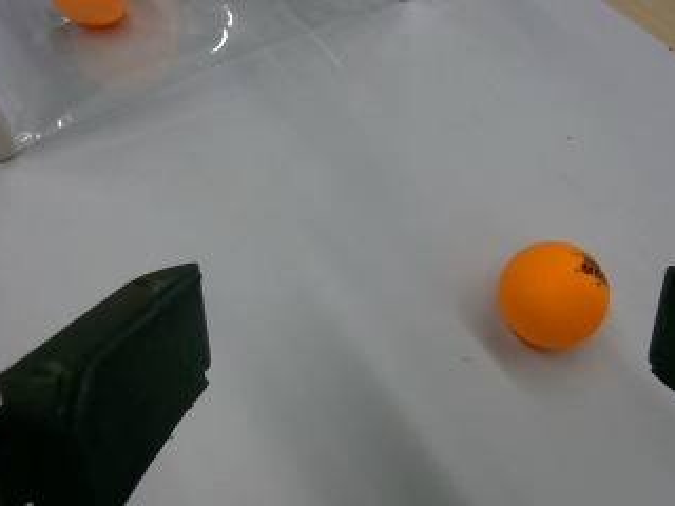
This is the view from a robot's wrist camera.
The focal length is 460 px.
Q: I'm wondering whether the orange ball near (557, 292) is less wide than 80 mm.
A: Yes
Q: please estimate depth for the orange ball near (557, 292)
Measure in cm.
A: 15.5
